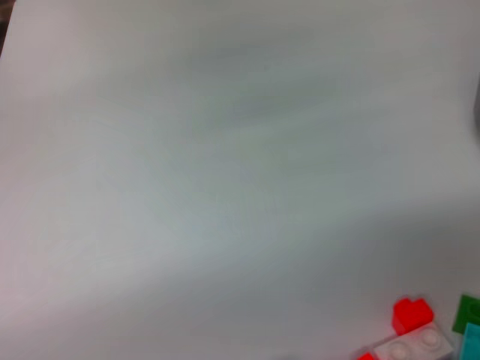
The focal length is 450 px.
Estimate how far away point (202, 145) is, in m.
0.341
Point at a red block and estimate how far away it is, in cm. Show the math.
Location: (412, 313)
Opposite edges: (392, 321), (429, 305)
Apparent size = sqrt((429 - 392)**2 + (321 - 305)**2) = 40 px
Real size ~ 1.9 cm
Distance = focal length * real size / apparent size = 450 * 1.9 / 40 = 21.4 cm
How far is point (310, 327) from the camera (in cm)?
23.2
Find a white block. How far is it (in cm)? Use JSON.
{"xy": [414, 346], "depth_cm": 21.1}
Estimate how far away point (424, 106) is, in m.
0.322
